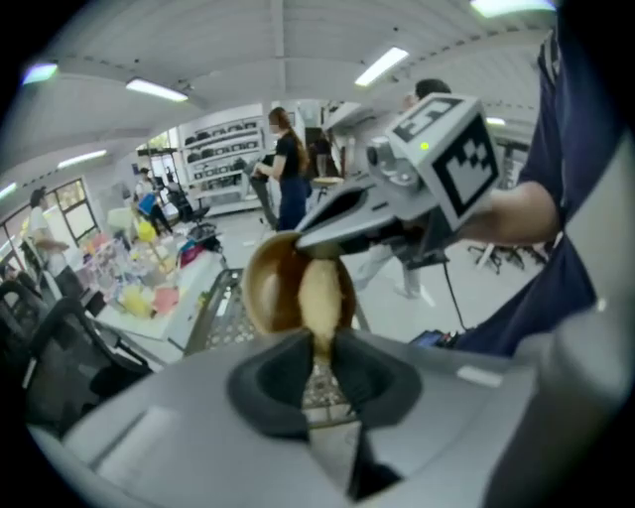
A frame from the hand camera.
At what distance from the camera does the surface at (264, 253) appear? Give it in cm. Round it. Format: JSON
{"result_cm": 13}
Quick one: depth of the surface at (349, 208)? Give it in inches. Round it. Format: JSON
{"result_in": 6}
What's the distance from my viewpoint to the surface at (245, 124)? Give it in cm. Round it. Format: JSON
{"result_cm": 228}
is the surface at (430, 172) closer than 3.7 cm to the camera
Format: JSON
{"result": false}
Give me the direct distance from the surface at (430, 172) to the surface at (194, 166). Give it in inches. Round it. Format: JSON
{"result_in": 159}
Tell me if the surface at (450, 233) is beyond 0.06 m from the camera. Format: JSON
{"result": true}
